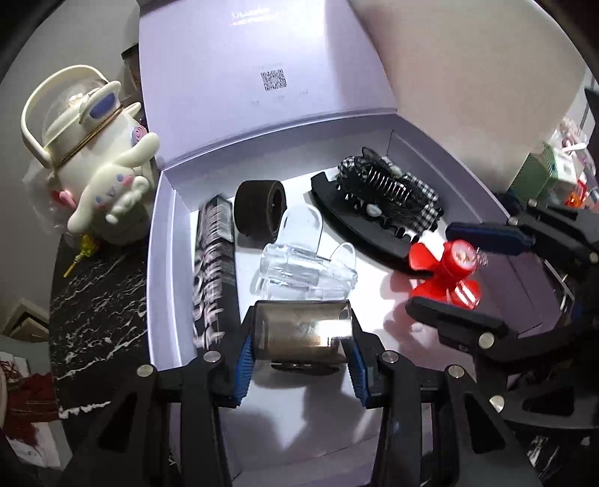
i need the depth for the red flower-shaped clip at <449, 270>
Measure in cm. 9.8
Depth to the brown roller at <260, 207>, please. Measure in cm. 14.4
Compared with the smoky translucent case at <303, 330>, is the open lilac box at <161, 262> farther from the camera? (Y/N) Y
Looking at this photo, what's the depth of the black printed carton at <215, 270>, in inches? 5.4
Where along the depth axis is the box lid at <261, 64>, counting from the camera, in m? 0.142
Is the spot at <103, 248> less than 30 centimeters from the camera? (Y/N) Y
